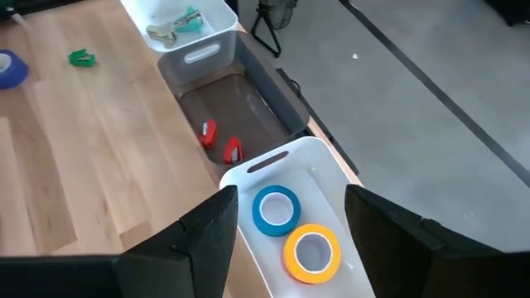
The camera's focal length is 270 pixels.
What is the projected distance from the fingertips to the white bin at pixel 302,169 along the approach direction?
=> 251 mm
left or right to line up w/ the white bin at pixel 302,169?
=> right
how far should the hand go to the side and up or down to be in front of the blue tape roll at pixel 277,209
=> left: 1 mm and down: 138 mm
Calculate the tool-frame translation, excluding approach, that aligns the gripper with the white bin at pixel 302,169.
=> right: 37 mm and down: 104 mm
